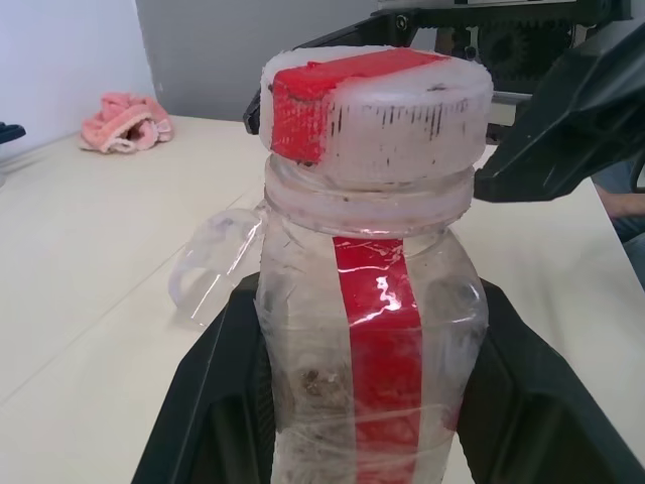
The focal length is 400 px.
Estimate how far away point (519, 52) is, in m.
0.119
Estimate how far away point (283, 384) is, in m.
0.068
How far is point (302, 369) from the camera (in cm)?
6.5
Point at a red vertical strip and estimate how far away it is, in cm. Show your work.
Location: (384, 343)
Endpoints: (351, 362), (421, 355)
Size in pixels = √((421 - 351)² + (362 - 355)²) = 70 px
Physical size ≈ 1.1 cm
Distance from the camera = focal length × physical size / size in pixels = 400 × 1.1 / 70 = 6.3 cm
